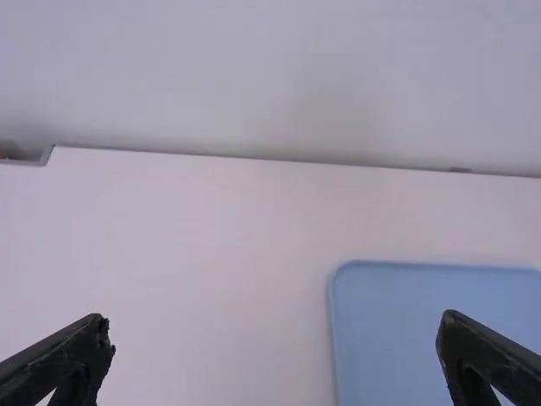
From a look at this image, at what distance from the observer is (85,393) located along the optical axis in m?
0.083

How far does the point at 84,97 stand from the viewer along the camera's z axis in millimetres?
385

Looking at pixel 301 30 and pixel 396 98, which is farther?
pixel 396 98

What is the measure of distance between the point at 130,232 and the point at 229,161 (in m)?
0.148

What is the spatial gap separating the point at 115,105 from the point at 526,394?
0.432m

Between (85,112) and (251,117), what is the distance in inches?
7.77

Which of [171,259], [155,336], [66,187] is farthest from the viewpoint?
[66,187]

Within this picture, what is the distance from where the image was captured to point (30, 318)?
0.305 m

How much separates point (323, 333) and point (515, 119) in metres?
0.353

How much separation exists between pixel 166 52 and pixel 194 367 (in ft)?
1.001

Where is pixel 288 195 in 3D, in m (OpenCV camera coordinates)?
(0.022, -0.009, 0.414)

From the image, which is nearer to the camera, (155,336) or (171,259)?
(155,336)

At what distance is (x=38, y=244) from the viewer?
1.130 ft

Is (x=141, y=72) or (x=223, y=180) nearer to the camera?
(x=141, y=72)

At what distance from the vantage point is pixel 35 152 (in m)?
0.439

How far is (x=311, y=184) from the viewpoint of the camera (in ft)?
1.403

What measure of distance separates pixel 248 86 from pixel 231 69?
27mm

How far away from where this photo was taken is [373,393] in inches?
11.87

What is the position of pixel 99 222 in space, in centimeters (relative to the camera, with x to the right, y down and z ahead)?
(-18.5, 2.1, 36.6)

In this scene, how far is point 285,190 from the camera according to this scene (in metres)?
0.418

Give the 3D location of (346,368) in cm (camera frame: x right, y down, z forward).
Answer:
(7.1, 15.4, 31.1)

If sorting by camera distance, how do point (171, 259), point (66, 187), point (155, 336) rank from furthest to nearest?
point (66, 187), point (171, 259), point (155, 336)

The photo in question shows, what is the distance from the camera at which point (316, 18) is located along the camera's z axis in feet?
1.040
